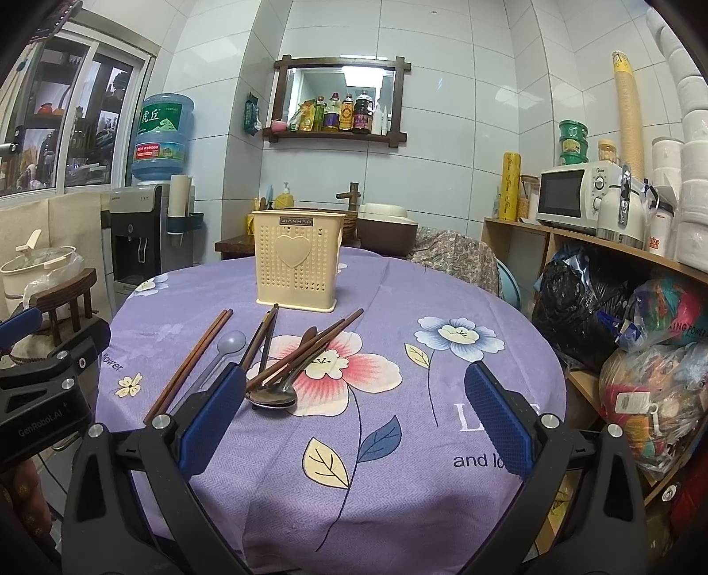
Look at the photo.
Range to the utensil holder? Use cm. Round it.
42

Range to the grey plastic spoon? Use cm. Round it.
29

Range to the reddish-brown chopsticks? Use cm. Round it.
26

